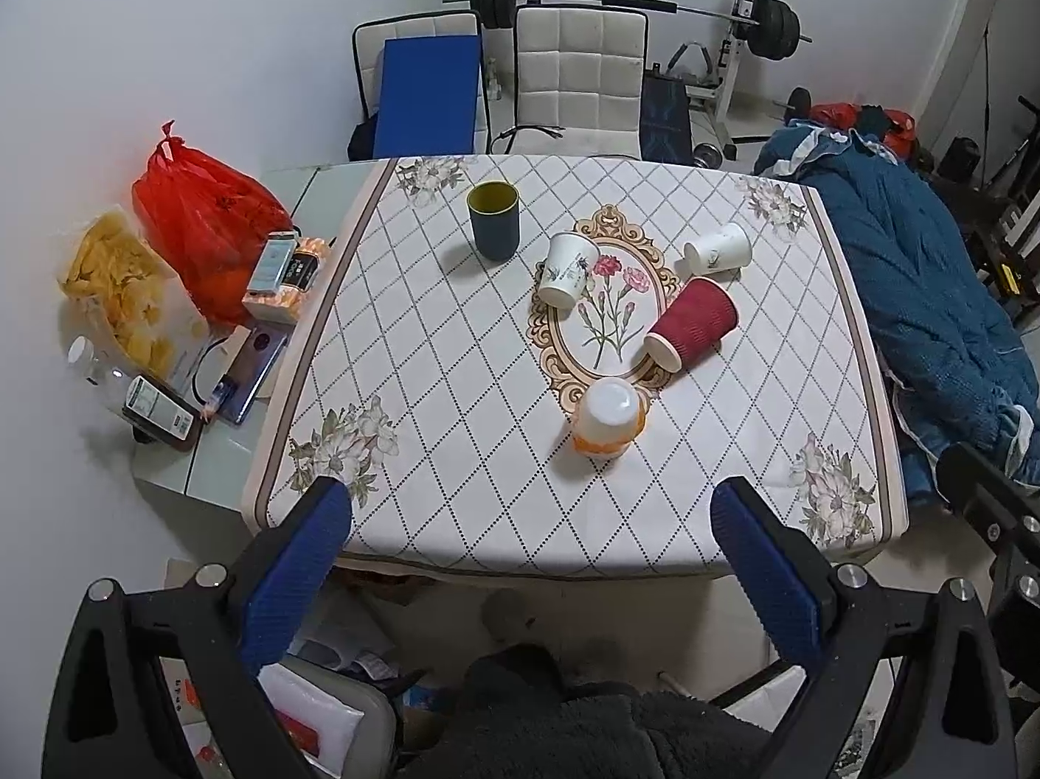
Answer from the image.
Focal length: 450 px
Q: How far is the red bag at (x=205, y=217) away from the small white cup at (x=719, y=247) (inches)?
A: Approximately 29.7 in
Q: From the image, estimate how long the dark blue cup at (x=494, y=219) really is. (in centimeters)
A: Approximately 11.7 cm
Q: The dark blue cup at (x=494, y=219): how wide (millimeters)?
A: Approximately 63 mm
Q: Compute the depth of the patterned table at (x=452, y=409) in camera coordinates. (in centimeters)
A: Approximately 53.6 cm
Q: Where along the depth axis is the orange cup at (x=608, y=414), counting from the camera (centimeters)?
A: Approximately 43.4 cm
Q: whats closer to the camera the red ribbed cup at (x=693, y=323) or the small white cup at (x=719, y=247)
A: The red ribbed cup
